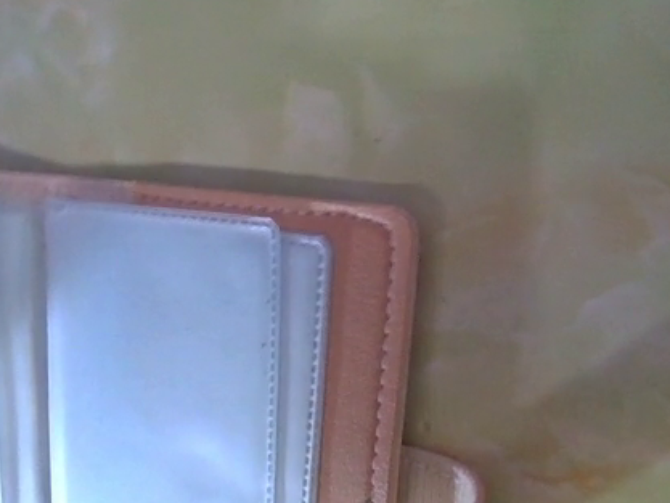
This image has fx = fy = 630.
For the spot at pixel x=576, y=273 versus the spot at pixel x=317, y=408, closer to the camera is the spot at pixel x=576, y=273.
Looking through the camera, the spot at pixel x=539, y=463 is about 9.7 cm away.
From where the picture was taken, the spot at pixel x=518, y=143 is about 9.5 cm away.
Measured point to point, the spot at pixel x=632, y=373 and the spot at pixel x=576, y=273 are 1.7 cm apart.
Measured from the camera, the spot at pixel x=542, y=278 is 9.5 cm away.
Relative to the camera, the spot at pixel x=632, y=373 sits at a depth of 8.9 cm.
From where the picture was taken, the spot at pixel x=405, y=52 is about 10.3 cm away.
